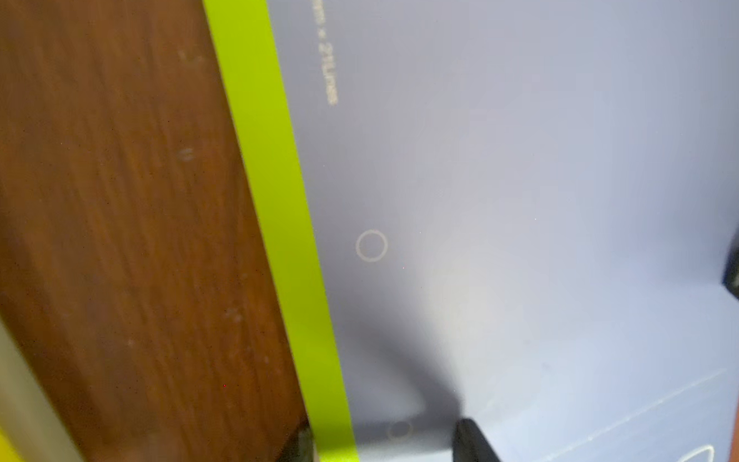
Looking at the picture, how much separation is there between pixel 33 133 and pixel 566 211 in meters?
0.11

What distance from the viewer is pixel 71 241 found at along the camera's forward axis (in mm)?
73

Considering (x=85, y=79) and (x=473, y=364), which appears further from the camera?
(x=473, y=364)

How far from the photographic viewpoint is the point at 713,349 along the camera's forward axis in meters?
0.12

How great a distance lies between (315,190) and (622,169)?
7.5 centimetres

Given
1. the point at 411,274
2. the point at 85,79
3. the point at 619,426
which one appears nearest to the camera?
the point at 85,79

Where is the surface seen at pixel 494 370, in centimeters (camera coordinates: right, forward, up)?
(3.6, 10.4, -3.7)

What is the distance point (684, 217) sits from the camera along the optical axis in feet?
0.32

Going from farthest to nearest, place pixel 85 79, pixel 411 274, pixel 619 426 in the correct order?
pixel 619 426 > pixel 411 274 > pixel 85 79

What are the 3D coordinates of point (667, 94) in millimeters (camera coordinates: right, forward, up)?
(73, 85, 31)

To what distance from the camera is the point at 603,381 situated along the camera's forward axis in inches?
4.45

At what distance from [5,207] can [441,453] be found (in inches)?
4.55

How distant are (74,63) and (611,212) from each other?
0.12 metres

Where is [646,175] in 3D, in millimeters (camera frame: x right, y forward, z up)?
(71, 91, 13)

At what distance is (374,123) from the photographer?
76 millimetres

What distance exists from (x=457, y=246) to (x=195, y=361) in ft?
0.21

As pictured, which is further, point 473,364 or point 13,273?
point 473,364

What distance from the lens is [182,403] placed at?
88 millimetres

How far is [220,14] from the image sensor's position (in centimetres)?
6.5

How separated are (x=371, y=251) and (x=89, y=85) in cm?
5.9

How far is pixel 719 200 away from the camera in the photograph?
10.0 cm

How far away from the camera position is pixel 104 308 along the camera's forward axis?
0.256 feet
